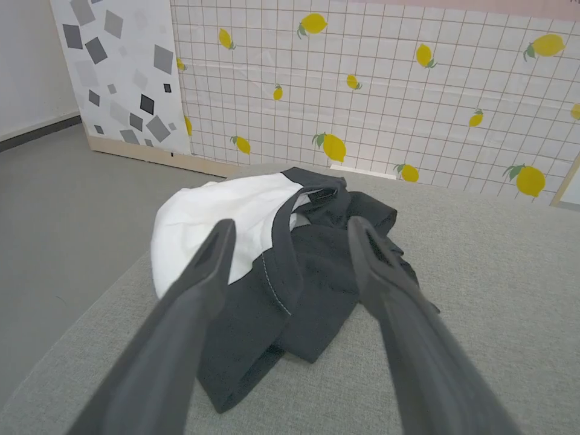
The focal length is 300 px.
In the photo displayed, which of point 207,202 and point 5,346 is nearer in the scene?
point 207,202

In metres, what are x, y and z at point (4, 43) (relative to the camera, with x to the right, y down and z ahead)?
(-1.282, -0.782, 1.198)

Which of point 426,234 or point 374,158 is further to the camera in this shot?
point 374,158

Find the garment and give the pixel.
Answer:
(257,241)

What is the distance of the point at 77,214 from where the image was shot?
993 mm

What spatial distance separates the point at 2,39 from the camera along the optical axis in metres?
1.186

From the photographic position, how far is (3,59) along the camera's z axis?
1.213 m

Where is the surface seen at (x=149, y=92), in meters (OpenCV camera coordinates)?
(-0.532, -0.474, 1.083)

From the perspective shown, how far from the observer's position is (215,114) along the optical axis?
3.486 ft

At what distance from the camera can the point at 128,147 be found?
1.269 meters

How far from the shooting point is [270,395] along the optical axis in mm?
206

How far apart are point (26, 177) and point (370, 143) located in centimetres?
138.8

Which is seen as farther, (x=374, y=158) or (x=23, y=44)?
(x=23, y=44)

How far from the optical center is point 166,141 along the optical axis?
1190mm

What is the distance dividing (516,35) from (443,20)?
179 mm

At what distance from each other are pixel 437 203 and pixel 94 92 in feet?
4.399

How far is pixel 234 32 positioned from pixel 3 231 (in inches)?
38.75

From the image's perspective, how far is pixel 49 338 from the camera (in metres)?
0.624
